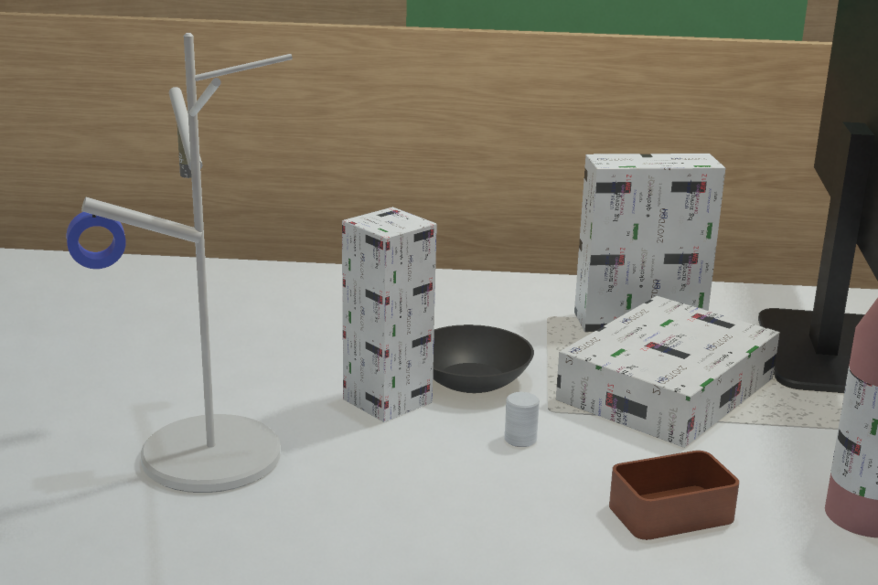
Of the cylinder at (521, 419) and the box at (647, 232), the shallower in depth is the cylinder.
The box at (647, 232) and the cylinder at (521, 419) sit about 0.35 m from each other.
The camera's distance to the spot at (39, 10) comes out to 4.13 m.
The distance from the spot at (161, 397) to the spot at (587, 383) is 0.47 m.
Looking through the camera, the spot at (679, 458) is about 1.15 m away.
